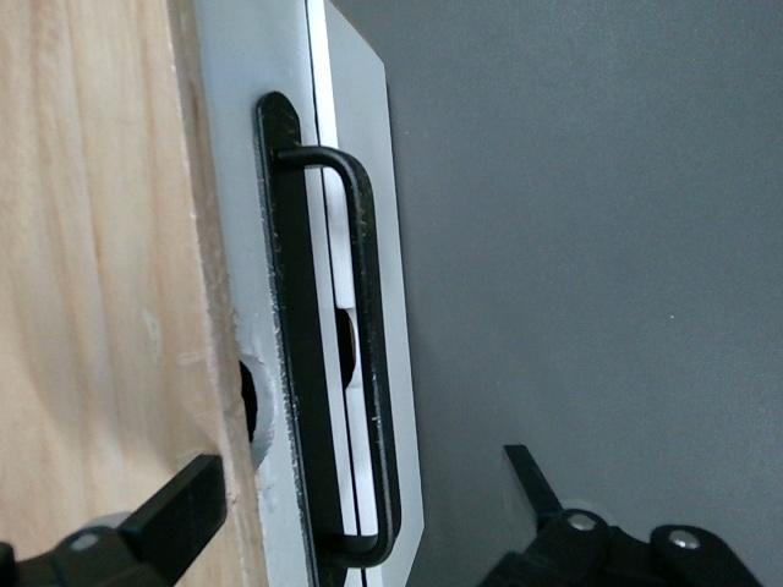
Tell me whether the black bar handle at (349, 550) is above or below the gripper axis in the wrist view, and how far. (Unit: meters) Digits only. Use signs: + is down.
0.045

Sideways move to line up with the black bar handle at (349, 550), please. (Unit: meters) Digits only. Positive means left.
0.009

How far in front of the end effector tip, along its axis, is the black bar handle at (349, 550)? (Unit: meters) Digits only.
0.027

